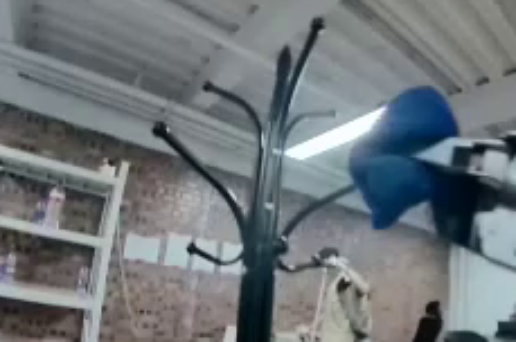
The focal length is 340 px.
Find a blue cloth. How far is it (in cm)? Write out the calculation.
Position in the image: (388, 176)
Opposite edges: (368, 203), (448, 106)
Apparent span = √((448 − 368)² + (203 − 106)²) = 126 px
True span ≈ 11.7 cm
Distance from the camera = focal length × true span / apparent span = 340 × 11.7 / 126 = 31.6 cm
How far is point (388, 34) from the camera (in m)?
2.01
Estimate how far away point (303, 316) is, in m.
3.45
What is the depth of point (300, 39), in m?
2.20
